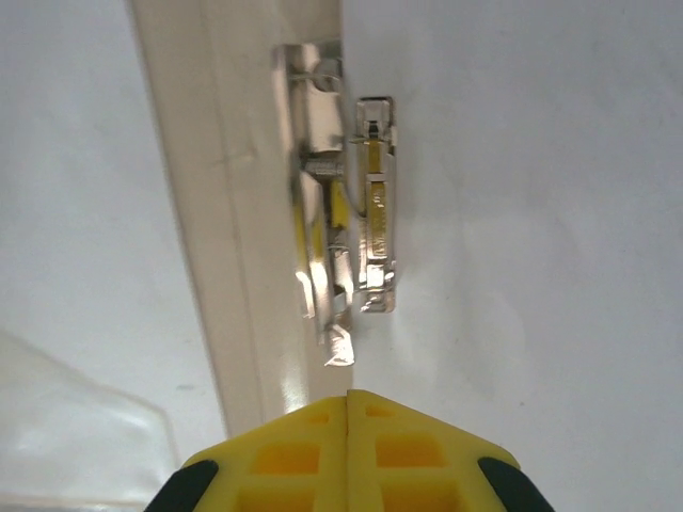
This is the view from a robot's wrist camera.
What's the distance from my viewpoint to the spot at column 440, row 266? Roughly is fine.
6 inches
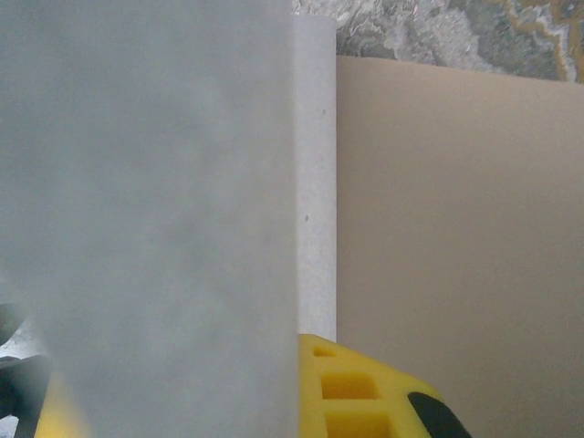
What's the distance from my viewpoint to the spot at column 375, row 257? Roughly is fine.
5 inches
